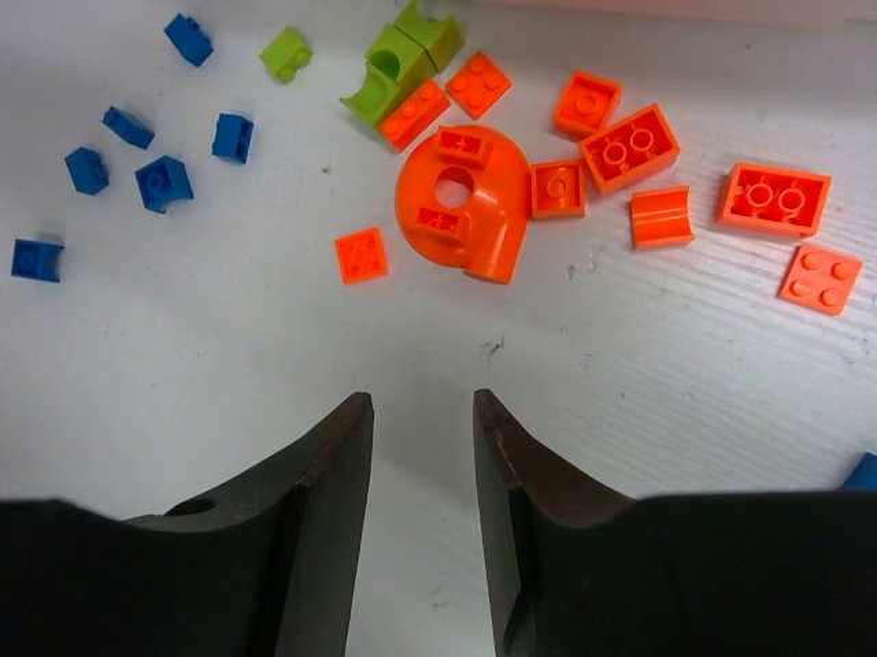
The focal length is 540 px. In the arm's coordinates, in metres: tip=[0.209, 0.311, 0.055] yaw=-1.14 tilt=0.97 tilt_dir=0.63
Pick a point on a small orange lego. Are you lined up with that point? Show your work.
Small orange lego: at (480, 82)
Spot straight below the gripper: (452, 396)
Offset right in the image ≈ 0.013 m
Offset up in the image ≈ 0.102 m
Image right, in the arm's axes = (cos(yaw), sin(yaw)) = (cos(-1.14), sin(-1.14)) = (0.418, -0.909)
Image up, in the arm's axes = (-sin(yaw), cos(yaw)) = (0.909, 0.418)
Move = offset right · image right + offset up · image up = 0.013 · (0.418, -0.909) + 0.102 · (0.909, 0.418) = (0.098, 0.031) m
New position = tip + move = (0.209, 0.311) + (0.098, 0.031) = (0.307, 0.342) m
Length of the move = √(0.098² + 0.031²) = 0.103 m
Lined up (within 0.02 m)? 0.103 ≥ 0.02, so no
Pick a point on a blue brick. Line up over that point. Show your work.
Blue brick: at (233, 129)
Spot straight below the gripper: (452, 396)
Offset right in the image ≈ -0.077 m
Offset up in the image ≈ 0.097 m
Image right, in the arm's axes = (cos(yaw), sin(yaw)) = (cos(-1.14), sin(-1.14)) = (0.418, -0.909)
Image up, in the arm's axes = (-sin(yaw), cos(yaw)) = (0.909, 0.418)
Move = offset right · image right + offset up · image up = -0.077 · (0.418, -0.909) + 0.097 · (0.909, 0.418) = (0.056, 0.111) m
New position = tip + move = (0.209, 0.311) + (0.056, 0.111) = (0.265, 0.422) m
Length of the move = √(0.056² + 0.111²) = 0.124 m
Lined up before the move (within 0.02 m)? 0.124 ≥ 0.02, so no
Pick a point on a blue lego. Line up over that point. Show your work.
Blue lego: at (84, 163)
Spot straight below the gripper: (452, 396)
Offset right in the image ≈ -0.147 m
Offset up in the image ≈ 0.093 m
Image right, in the arm's axes = (cos(yaw), sin(yaw)) = (cos(-1.14), sin(-1.14)) = (0.418, -0.909)
Image up, in the arm's axes = (-sin(yaw), cos(yaw)) = (0.909, 0.418)
Move = offset right · image right + offset up · image up = -0.147 · (0.418, -0.909) + 0.093 · (0.909, 0.418) = (0.023, 0.172) m
New position = tip + move = (0.209, 0.311) + (0.023, 0.172) = (0.232, 0.483) m
Length of the move = √(0.023² + 0.172²) = 0.174 m
Lined up before the move (within 0.02 m)? 0.174 ≥ 0.02, so no
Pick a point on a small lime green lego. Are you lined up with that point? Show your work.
Small lime green lego: at (288, 54)
Spot straight below the gripper: (452, 396)
Offset right in the image ≈ -0.054 m
Offset up in the image ≈ 0.120 m
Image right, in the arm's axes = (cos(yaw), sin(yaw)) = (cos(-1.14), sin(-1.14)) = (0.418, -0.909)
Image up, in the arm's axes = (-sin(yaw), cos(yaw)) = (0.909, 0.418)
Move = offset right · image right + offset up · image up = -0.054 · (0.418, -0.909) + 0.120 · (0.909, 0.418) = (0.087, 0.099) m
New position = tip + move = (0.209, 0.311) + (0.087, 0.099) = (0.296, 0.410) m
Length of the move = √(0.087² + 0.099²) = 0.132 m
Lined up (within 0.02 m)? 0.132 ≥ 0.02, so no
